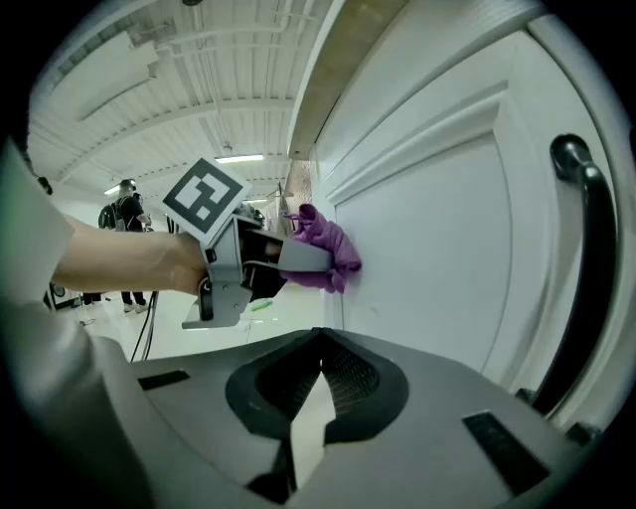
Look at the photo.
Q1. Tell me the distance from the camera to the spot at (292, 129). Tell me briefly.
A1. Somewhere near 215 millimeters.

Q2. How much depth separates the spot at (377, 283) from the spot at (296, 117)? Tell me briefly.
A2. 38 millimeters, approximately.

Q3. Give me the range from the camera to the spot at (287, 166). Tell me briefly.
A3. Approximately 3745 millimeters.

